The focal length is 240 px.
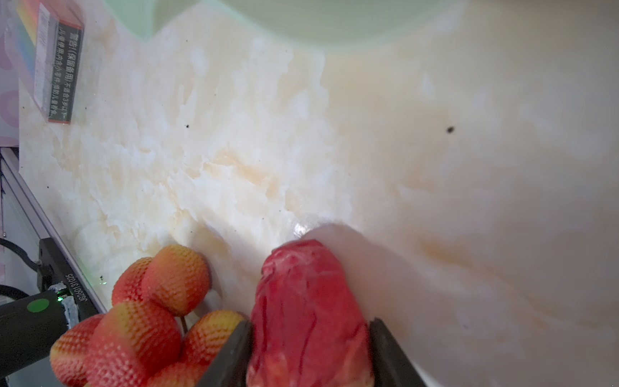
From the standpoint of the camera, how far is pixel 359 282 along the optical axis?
10.5cm

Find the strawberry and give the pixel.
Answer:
(302, 278)

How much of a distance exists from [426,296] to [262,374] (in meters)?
0.064

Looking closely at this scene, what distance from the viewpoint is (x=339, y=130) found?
0.337ft

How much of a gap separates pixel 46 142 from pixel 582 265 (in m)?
0.452

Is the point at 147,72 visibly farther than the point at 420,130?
Yes

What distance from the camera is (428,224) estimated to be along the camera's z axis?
8.9 cm

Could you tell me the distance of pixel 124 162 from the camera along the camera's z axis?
0.647 feet

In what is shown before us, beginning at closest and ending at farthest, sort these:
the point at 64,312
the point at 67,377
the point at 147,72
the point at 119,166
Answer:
the point at 67,377
the point at 147,72
the point at 119,166
the point at 64,312

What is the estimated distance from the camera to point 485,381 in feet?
0.279

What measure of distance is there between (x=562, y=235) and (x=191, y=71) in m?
0.183

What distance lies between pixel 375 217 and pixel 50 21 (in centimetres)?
29.9

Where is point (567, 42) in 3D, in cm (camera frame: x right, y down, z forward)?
(7.1, -3.9, 6.7)

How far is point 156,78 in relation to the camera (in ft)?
0.538

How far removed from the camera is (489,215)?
0.080 metres

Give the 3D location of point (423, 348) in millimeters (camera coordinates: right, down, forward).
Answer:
(45, 57, 94)

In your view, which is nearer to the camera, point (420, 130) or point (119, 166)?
point (420, 130)

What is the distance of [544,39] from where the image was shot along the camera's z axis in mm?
70
